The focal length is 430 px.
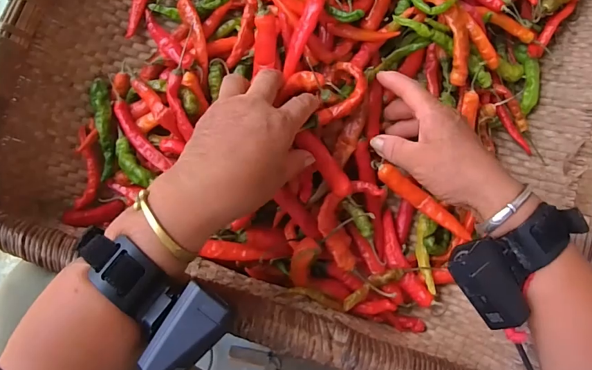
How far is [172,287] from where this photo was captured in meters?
0.253

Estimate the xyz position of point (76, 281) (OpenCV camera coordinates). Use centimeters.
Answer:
(-13.3, 5.6, 22.7)

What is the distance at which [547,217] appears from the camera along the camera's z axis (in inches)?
10.05

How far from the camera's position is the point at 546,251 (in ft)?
0.834

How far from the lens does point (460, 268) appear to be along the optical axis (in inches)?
10.01

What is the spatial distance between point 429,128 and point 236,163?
0.141 metres

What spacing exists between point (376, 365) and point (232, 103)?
217 millimetres

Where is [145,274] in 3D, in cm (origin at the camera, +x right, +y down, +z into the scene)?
(-9.0, 5.2, 23.8)

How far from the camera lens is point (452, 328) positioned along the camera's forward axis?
14.91 inches

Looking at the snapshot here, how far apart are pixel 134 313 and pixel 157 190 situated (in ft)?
0.251

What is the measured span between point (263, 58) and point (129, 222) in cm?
18.1

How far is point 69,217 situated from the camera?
0.369 meters

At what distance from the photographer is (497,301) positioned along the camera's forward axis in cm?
25.3

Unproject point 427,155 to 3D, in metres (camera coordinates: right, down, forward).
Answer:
(0.093, -0.021, 0.293)

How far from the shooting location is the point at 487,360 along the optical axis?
345 mm

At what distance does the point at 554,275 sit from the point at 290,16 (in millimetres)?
289

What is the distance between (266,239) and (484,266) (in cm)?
18.6

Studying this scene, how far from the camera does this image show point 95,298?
0.224 metres
